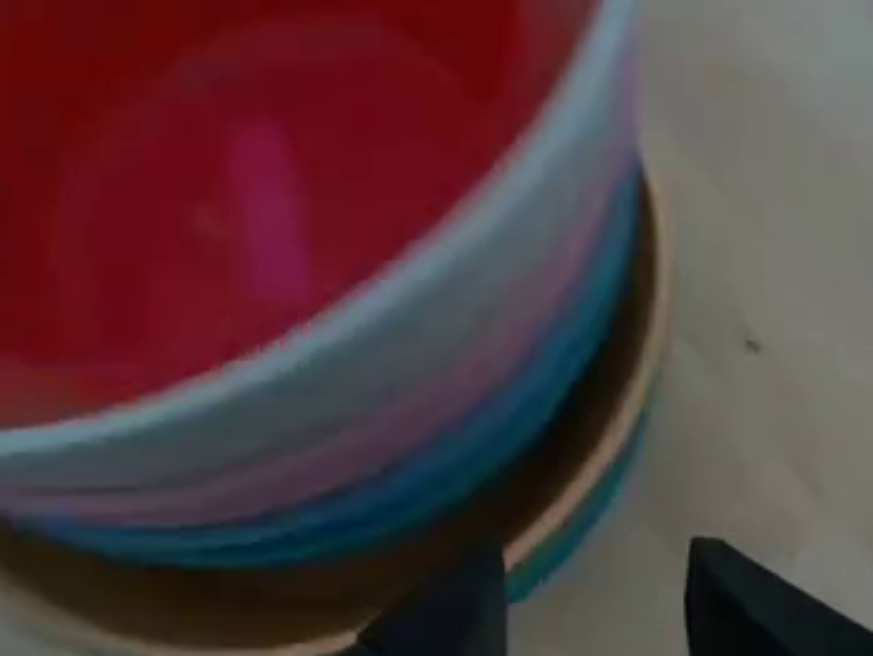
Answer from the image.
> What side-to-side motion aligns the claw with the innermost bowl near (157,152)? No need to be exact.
Left: 87 millimetres
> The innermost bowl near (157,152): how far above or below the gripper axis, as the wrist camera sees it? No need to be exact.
Up: 51 millimetres
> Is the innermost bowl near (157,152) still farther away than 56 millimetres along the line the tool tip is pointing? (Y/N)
Y
